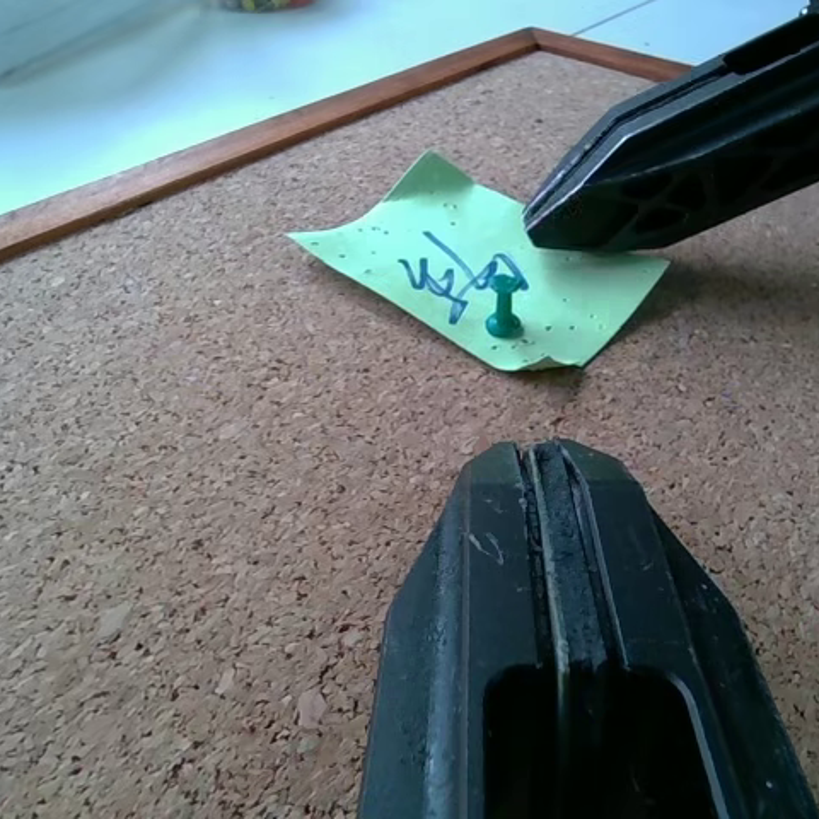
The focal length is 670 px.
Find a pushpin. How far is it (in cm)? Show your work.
Pixel: (504, 325)
Endpoints: (504, 275), (504, 336)
Span in pixels = 336 − 275 = 61 px
True span ≈ 1.4 cm
Depth = focal length × true span / span in pixels = 670 × 1.4 / 61 = 15.4 cm
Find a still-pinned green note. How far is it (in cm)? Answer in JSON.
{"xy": [432, 243], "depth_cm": 17.2}
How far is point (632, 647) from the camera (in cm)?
6.0
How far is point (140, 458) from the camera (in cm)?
11.9
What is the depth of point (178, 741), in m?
0.085
